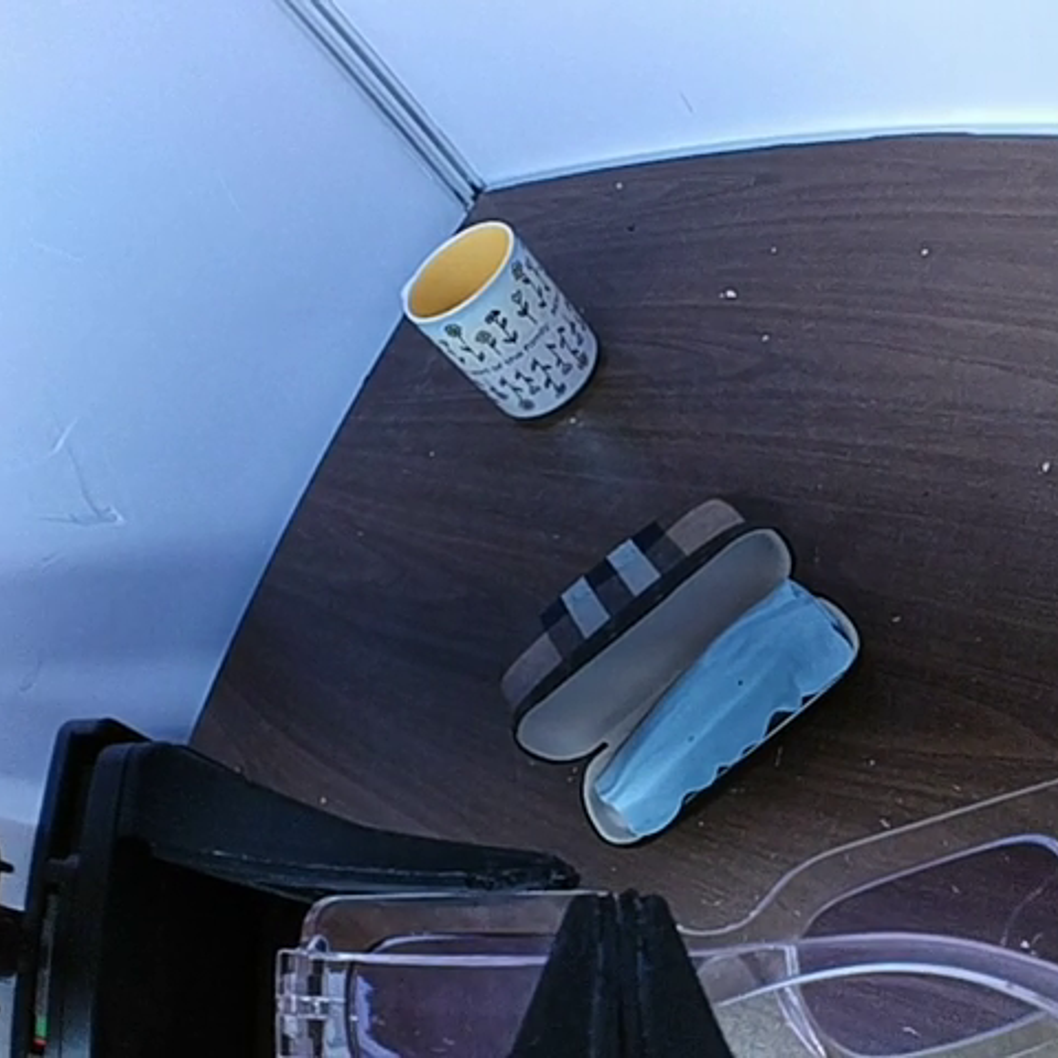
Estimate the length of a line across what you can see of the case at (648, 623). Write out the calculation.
Real span ≈ 15.4 cm
Endpoints: (574, 759), (717, 501)
Span in the image = √((717 - 574)² + (759 - 501)²) = 295 px
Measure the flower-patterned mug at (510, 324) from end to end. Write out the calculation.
Real span ≈ 14.1 cm
Endpoints: (437, 251), (577, 391)
Span in the image = √((577 - 437)² + (391 - 251)²) = 198 px
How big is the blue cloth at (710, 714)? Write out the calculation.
Real span ≈ 14.1 cm
Endpoints: (607, 803), (830, 613)
Span in the image = √((830 - 607)² + (803 - 613)²) = 293 px
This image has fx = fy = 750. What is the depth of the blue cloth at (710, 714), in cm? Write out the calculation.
Depth = focal length · real span / span in the image = 750 · 14.1 / 293 = 36.1 cm
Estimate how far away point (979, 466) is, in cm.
35.8
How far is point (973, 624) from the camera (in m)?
0.324
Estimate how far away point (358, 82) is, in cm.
67.1
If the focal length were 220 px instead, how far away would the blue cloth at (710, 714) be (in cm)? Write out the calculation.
Depth = focal length · real span / span in the image = 220 · 14.1 / 293 = 10.6 cm
